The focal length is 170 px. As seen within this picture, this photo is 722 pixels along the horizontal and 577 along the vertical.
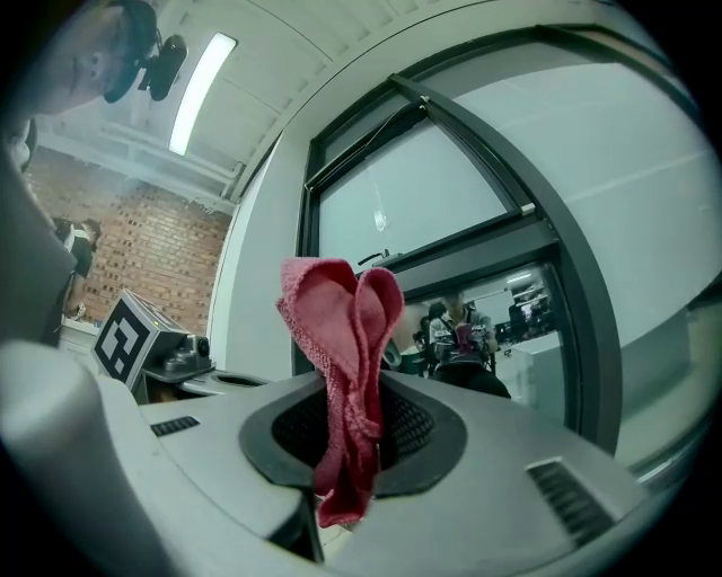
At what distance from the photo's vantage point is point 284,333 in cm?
67.6

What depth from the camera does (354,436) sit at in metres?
0.07

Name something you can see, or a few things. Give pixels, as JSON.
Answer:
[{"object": "pink cloth", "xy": [345, 337]}]

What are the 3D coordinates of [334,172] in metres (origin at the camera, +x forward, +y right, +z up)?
(0.875, -0.143, 0.662)

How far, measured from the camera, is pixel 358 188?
0.78 meters

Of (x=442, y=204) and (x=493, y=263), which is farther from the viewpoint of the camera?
(x=442, y=204)

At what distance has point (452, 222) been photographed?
460 mm

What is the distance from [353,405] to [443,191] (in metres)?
0.64

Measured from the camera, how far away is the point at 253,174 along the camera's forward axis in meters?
1.55

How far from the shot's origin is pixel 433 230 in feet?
1.63

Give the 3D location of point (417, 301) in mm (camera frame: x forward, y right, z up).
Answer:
(495, 177, -44)

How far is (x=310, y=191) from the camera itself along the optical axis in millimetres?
962

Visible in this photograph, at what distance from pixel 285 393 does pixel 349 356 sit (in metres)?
0.04

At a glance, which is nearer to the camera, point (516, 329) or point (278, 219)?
point (516, 329)

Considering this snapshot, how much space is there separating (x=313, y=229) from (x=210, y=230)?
5.212 feet

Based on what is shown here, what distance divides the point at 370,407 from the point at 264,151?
7.268ft

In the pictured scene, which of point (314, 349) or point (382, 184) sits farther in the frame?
point (382, 184)

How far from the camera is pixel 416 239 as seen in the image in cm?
52.9
